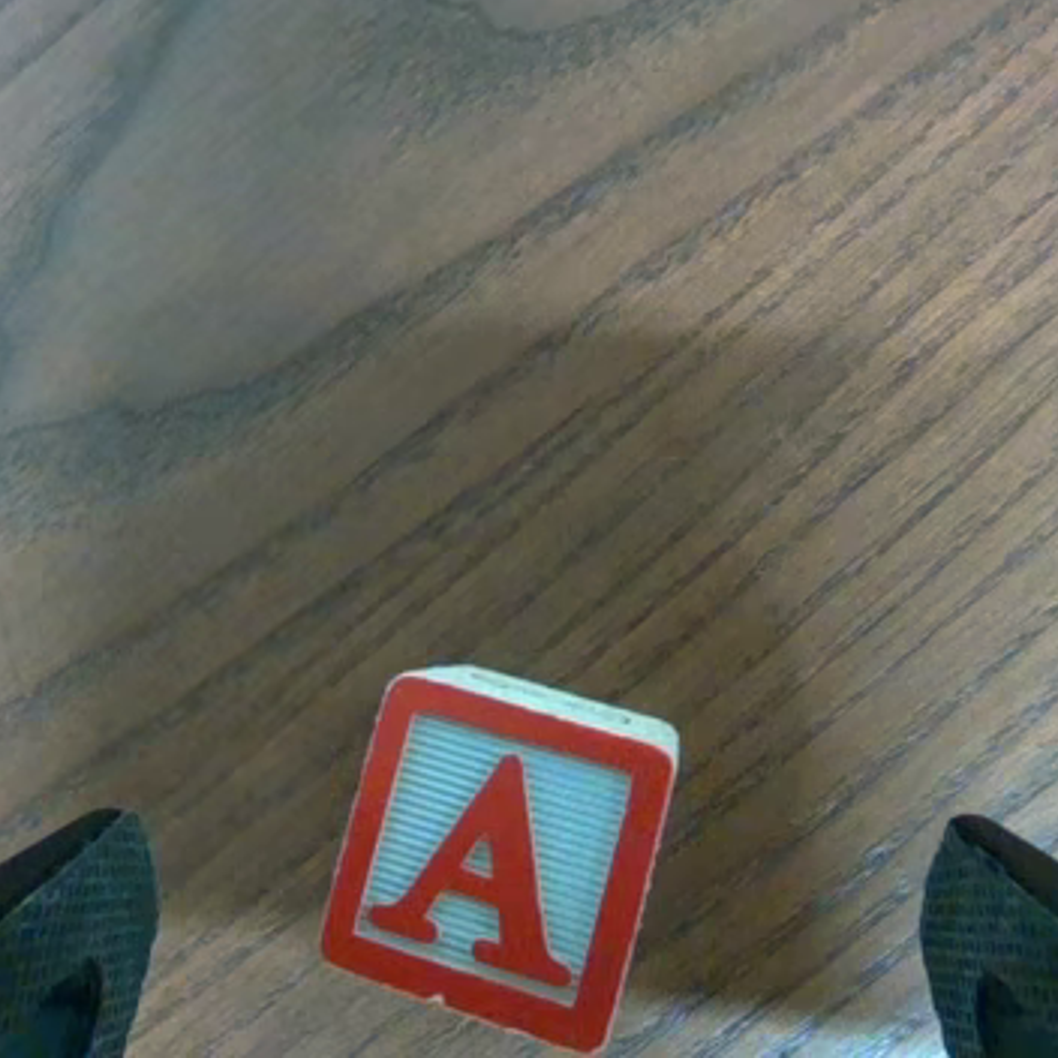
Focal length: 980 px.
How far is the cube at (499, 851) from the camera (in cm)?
9.3
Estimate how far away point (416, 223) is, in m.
0.138
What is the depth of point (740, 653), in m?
0.124
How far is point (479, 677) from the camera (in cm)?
11.1
